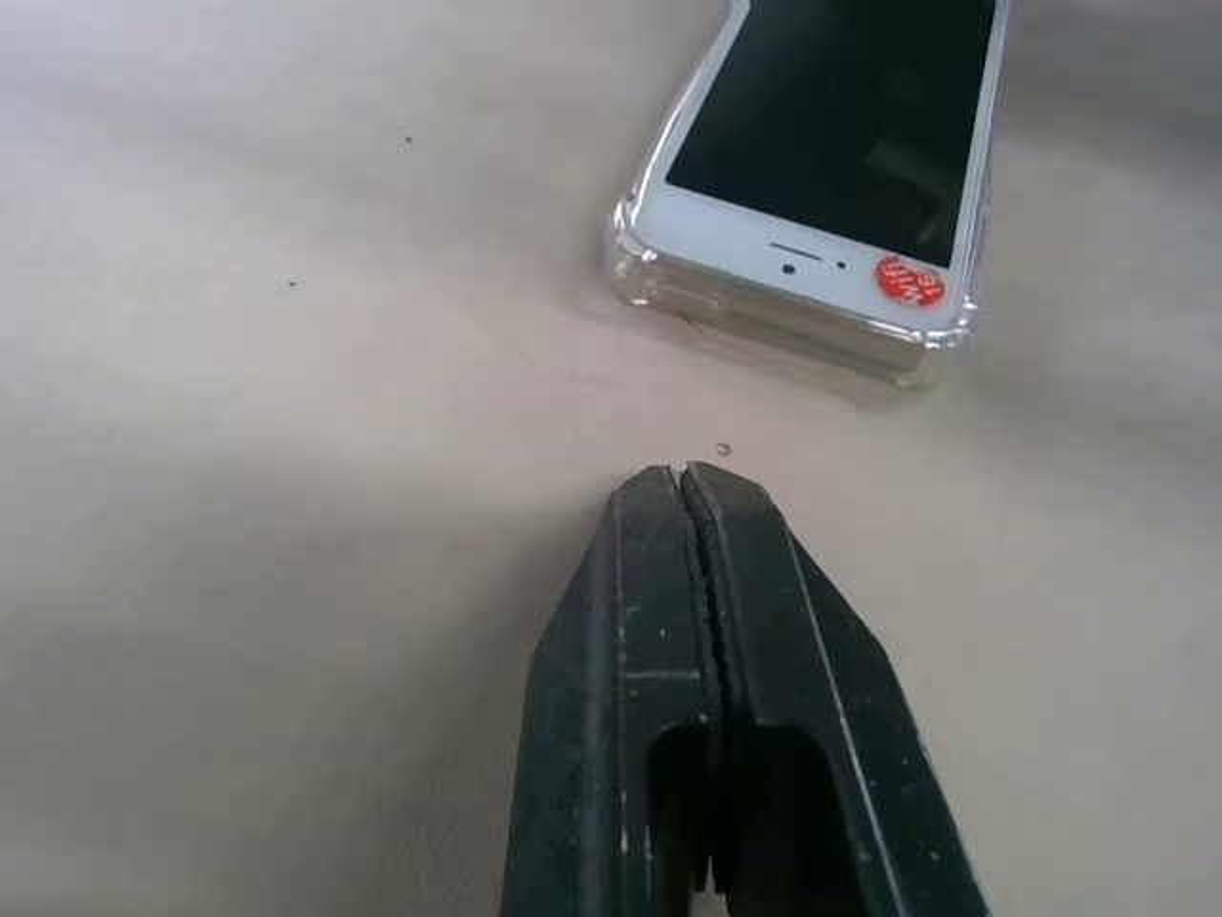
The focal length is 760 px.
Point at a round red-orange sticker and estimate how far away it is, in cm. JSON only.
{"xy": [919, 287], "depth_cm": 11.5}
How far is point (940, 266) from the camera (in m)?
0.12
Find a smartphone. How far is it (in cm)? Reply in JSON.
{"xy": [804, 211], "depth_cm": 12.0}
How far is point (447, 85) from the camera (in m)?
0.14
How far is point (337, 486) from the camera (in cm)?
10.5
